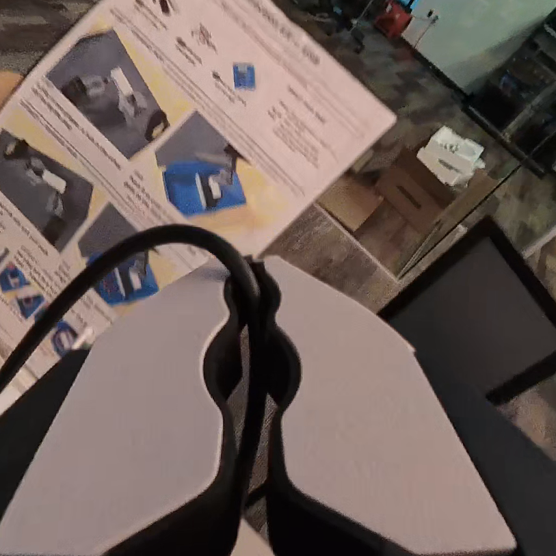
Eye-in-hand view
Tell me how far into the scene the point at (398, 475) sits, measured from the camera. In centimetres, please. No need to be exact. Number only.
7
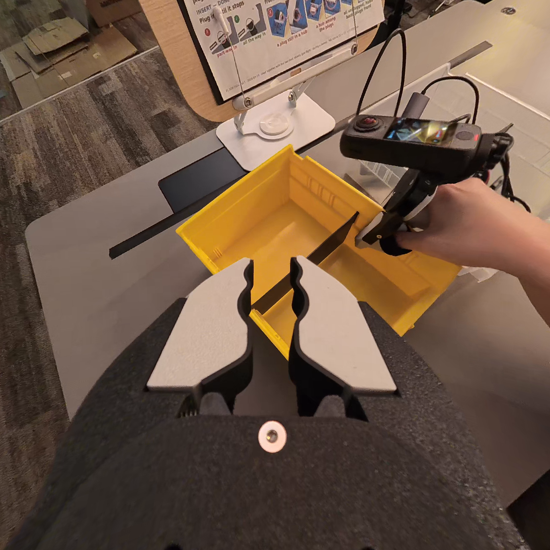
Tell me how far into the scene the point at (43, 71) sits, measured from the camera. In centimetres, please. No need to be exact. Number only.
202
